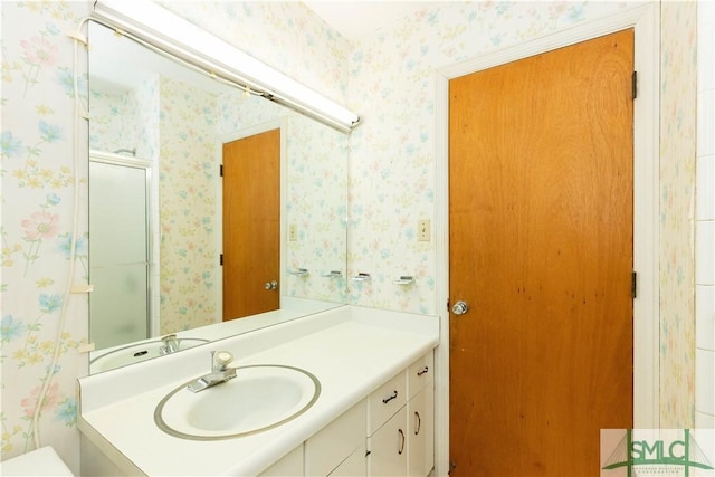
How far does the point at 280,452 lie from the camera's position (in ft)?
2.50

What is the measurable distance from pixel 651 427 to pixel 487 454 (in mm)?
648

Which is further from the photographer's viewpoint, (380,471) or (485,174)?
(485,174)

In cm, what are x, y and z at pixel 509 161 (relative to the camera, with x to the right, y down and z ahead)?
(68, -35, 144)

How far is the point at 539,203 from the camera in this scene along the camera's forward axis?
137 centimetres

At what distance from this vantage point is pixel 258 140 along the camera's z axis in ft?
4.89

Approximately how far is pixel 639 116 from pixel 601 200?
32 centimetres

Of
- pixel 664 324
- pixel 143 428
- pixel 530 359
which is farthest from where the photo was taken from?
pixel 530 359

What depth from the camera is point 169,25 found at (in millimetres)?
1062

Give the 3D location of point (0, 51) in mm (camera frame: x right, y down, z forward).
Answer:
(-879, -459, 789)

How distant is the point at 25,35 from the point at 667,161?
1.92 meters

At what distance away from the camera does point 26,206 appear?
0.83 meters

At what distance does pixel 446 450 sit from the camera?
1.58 m

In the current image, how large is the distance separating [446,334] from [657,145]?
1.12 m

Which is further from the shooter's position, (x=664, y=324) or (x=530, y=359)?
(x=530, y=359)

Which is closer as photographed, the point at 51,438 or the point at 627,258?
the point at 51,438

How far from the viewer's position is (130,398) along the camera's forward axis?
969mm

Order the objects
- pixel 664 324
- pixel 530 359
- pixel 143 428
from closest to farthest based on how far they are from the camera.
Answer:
pixel 143 428 → pixel 664 324 → pixel 530 359

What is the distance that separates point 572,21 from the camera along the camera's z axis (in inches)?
51.1

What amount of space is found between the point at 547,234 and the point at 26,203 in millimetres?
1744

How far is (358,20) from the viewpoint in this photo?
1756mm

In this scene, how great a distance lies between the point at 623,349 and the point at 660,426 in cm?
25

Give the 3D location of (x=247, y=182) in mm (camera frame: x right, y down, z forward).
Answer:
(-495, -251, 1442)
